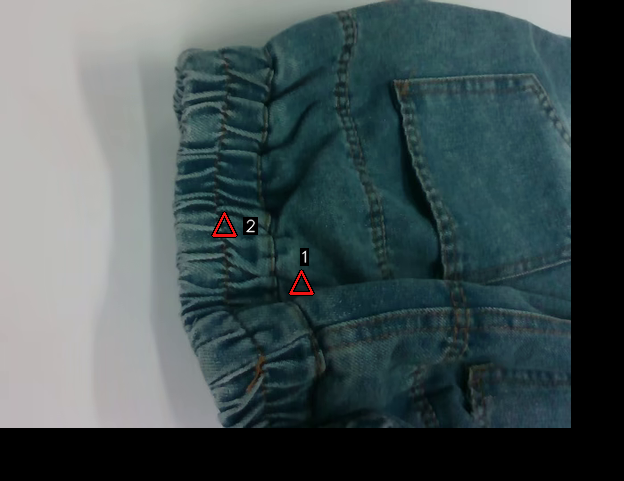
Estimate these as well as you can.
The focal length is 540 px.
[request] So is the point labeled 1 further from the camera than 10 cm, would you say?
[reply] Yes.
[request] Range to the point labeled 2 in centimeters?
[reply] 22.9 cm.
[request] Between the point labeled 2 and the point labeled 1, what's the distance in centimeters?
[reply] 4.3 cm.
